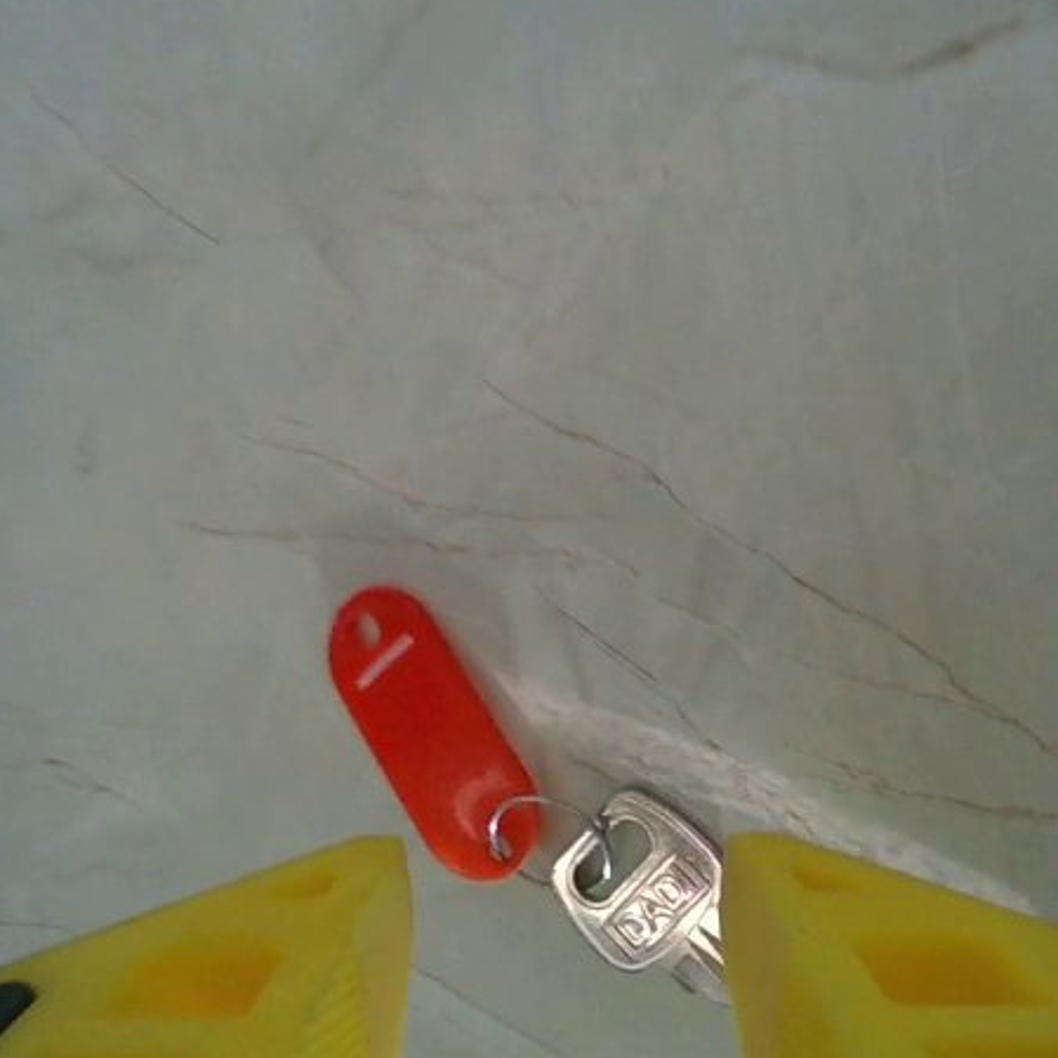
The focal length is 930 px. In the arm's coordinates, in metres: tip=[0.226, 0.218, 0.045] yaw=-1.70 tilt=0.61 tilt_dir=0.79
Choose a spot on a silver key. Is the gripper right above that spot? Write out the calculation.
Silver key: at (660, 917)
Going straight down, the gripper lands at: (687, 772)
Error right in the image ≈ -0.002 m
Error up in the image ≈ -0.020 m
Image right, in the arm's axes = (cos(yaw), sin(yaw)) = (cos(-1.70), sin(-1.70)) = (-0.129, -0.992)
Image up, in the arm's axes = (-sin(yaw), cos(yaw)) = (0.992, -0.129)
Move = error right * image right + error up * image up = -0.002 * (-0.129, -0.992) + (-0.020) * (0.992, -0.129) = (-0.020, 0.005) m
Target = tip + move = (0.226, 0.218) + (-0.020, 0.005) = (0.206, 0.223) m
Distance to move = sqrt((-0.020)^2 + 0.005^2) = 0.021 m
Lined up (within 0.02 m)? 0.021 >= 0.02, so no
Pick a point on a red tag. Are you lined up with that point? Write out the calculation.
Red tag: at (441, 748)
Going straight down, the gripper lands at: (687, 772)
Error right in the image ≈ -0.037 m
Error up in the image ≈ -0.002 m
Image right, in the arm's axes = (cos(yaw), sin(yaw)) = (cos(-1.70), sin(-1.70)) = (-0.129, -0.992)
Image up, in the arm's axes = (-sin(yaw), cos(yaw)) = (0.992, -0.129)
Move = error right * image right + error up * image up = -0.037 * (-0.129, -0.992) + (-0.002) * (0.992, -0.129) = (0.003, 0.037) m
Target = tip + move = (0.226, 0.218) + (0.003, 0.037) = (0.229, 0.255) m
Distance to move = sqrt(0.003^2 + 0.037^2) = 0.037 m
Lined up (within 0.02 m)? 0.037 >= 0.02, so no
